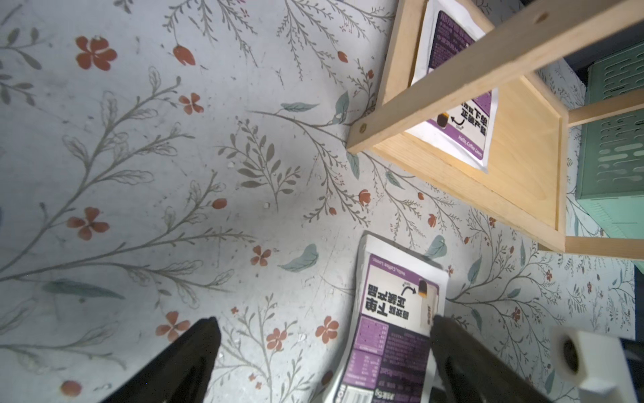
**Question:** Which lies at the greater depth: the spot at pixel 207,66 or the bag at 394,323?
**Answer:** The bag at 394,323.

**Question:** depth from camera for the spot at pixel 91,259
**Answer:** Roughly 4.2 inches.

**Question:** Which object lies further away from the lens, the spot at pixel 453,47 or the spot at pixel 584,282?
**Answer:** The spot at pixel 584,282.

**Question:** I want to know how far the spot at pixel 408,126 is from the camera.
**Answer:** Roughly 4.9 inches.

